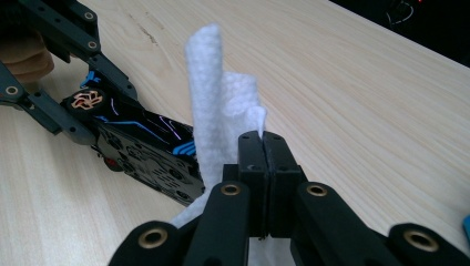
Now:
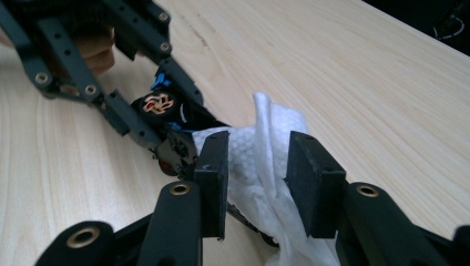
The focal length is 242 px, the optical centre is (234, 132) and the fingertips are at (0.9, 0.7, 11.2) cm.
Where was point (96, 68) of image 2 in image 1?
[33, 72]
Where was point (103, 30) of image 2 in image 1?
[31, 33]
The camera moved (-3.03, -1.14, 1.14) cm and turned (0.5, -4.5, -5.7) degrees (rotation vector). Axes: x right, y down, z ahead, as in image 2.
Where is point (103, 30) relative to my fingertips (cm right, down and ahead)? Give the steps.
In image 1: (31, 33)
Lens distortion: small
Corrected for the turn = (31, 33) rotated by (-0.5, 4.5, 5.7) degrees = (72, 24)
Disparity in x = 72 − 103 = -31 px
Pixels from centre = 72 − 234 = -162 px
Depth = (focal length × move right − pixels from centre × move ahead) ÷ disparity = (242 × (-3.03) − (-162) × 1.14) ÷ (-31) = (-733.26 − (-184.68)) ÷ (-31) = -548.58 ÷ (-31) = 17.7 cm
Right of the camera ≈ -9.7 cm
Down from the camera ≈ -7.6 cm
Offset = (right, down, depth) − fingertips = (-9.7, -7.6, 17.7) − (0.9, 0.7, 11.2) = (-10.6, -8.3, 6.5) cm
Between the fingers? no
